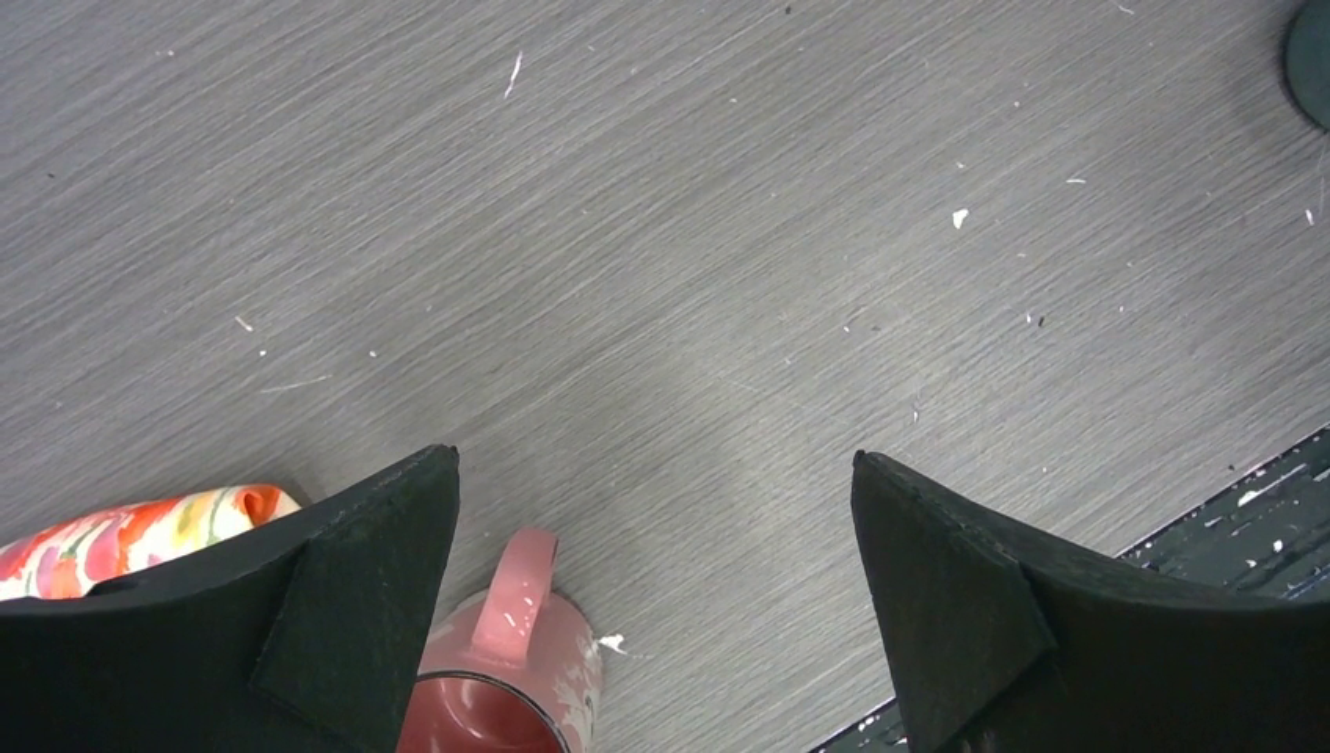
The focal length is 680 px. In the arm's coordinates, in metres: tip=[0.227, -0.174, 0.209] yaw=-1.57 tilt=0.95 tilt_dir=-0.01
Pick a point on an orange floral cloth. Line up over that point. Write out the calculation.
Orange floral cloth: at (113, 542)
Spot straight below the gripper: (650, 448)
Gap right in the picture ~ -0.234 m
Gap up in the picture ~ -0.041 m
Picture right, in the arm's axes = (cos(yaw), sin(yaw)) = (cos(-1.57), sin(-1.57)) = (0.001, -1.000)
Picture up, in the arm's axes = (-sin(yaw), cos(yaw)) = (1.000, 0.001)
Move = gap right * picture right + gap up * picture up = -0.234 * (0.001, -1.000) + (-0.041) * (1.000, 0.001) = (-0.041, 0.234) m
Target = tip + move = (0.227, -0.174) + (-0.041, 0.234) = (0.186, 0.060) m
Length of the move = sqrt((-0.041)**2 + 0.234**2) = 0.238 m
Lined up already (within 0.02 m)? 0.238 >= 0.02, so no
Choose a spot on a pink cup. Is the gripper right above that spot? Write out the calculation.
Pink cup: at (510, 620)
Spot straight below the gripper: (650, 448)
Gap right in the picture ~ -0.048 m
Gap up in the picture ~ -0.057 m
Picture right, in the arm's axes = (cos(yaw), sin(yaw)) = (cos(-1.57), sin(-1.57)) = (0.001, -1.000)
Picture up, in the arm's axes = (-sin(yaw), cos(yaw)) = (1.000, 0.001)
Move = gap right * picture right + gap up * picture up = -0.048 * (0.001, -1.000) + (-0.057) * (1.000, 0.001) = (-0.057, 0.048) m
Target = tip + move = (0.227, -0.174) + (-0.057, 0.048) = (0.170, -0.126) m
Length of the move = sqrt((-0.057)**2 + 0.048**2) = 0.075 m
Lined up (within 0.02 m)? 0.075 >= 0.02, so no
